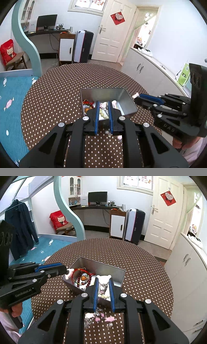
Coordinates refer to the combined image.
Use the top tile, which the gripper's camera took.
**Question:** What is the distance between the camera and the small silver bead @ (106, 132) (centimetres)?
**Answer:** approx. 18.9 cm

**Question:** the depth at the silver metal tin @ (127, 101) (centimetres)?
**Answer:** approx. 24.1 cm

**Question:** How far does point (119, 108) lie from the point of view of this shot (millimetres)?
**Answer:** approx. 270 mm

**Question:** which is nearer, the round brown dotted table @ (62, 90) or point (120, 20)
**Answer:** the round brown dotted table @ (62, 90)

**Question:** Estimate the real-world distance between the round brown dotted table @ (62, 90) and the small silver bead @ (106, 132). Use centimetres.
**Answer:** approx. 20.6 cm

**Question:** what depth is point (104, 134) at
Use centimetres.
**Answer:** approx. 18.6 cm

